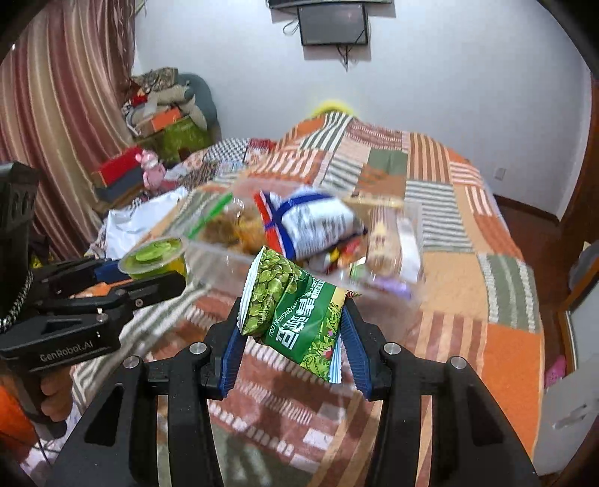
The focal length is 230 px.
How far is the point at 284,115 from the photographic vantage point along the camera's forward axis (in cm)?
143.2

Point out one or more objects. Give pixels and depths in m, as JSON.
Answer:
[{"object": "green foil pea-snack packet", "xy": [296, 311], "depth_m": 0.107}]

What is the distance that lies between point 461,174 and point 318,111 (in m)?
1.169

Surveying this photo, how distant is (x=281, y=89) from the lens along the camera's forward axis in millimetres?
1290

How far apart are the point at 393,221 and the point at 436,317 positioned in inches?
4.34

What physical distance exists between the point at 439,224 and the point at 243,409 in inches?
15.98

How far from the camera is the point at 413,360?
2.68 inches

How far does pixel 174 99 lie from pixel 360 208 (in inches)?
68.23

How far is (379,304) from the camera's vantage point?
0.153 m

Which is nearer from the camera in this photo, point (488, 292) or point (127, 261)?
point (127, 261)

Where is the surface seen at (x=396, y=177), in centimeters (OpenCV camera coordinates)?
(25.8, -17.7, 51.8)

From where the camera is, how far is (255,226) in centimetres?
24.9

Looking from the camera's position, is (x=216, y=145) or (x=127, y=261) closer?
(x=127, y=261)

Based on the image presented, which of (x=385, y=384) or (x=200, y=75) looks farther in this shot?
(x=200, y=75)

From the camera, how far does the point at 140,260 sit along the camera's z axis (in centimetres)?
13.6

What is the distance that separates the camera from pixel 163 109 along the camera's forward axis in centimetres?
125.2

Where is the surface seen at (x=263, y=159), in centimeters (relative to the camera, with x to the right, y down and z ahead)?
(-8.6, -26.0, 63.8)

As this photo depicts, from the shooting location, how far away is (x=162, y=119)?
120.7 centimetres
